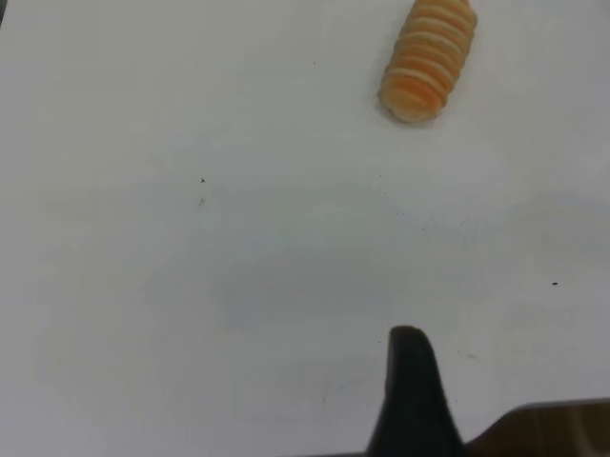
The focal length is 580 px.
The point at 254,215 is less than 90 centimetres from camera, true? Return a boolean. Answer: true
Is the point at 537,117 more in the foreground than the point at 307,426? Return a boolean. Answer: false
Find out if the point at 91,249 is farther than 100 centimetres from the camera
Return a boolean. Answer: false
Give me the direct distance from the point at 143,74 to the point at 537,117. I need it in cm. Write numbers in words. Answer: thirty-seven centimetres
